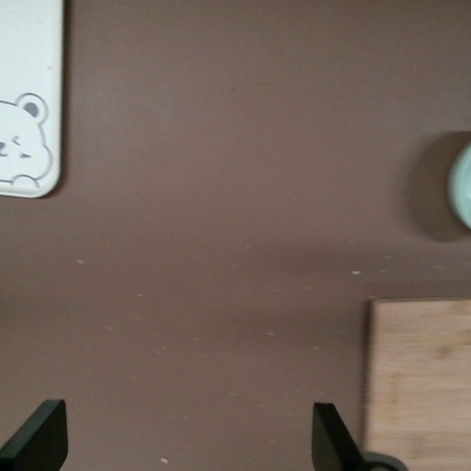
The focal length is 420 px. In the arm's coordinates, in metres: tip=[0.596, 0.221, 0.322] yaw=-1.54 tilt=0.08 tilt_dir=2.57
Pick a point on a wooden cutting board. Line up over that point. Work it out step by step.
Wooden cutting board: pixel (467, 380)
Going straight down, the gripper lands at: (221, 261)
Gap right in the image: about 0.289 m
Gap up in the image: about -0.142 m
Image right, in the arm's axes = (cos(yaw), sin(yaw)) = (cos(-1.54), sin(-1.54)) = (0.031, -1.000)
Image up, in the arm's axes = (-sin(yaw), cos(yaw)) = (1.000, 0.031)
Move = gap right * image right + gap up * image up = 0.289 * (0.031, -1.000) + (-0.142) * (1.000, 0.031) = (-0.133, -0.293) m
New position = tip + move = (0.596, 0.221) + (-0.133, -0.293) = (0.463, -0.072) m
Distance to move = sqrt((-0.133)^2 + (-0.293)^2) = 0.322 m
Lined up before the move (within 0.02 m)? 0.322 >= 0.02, so no
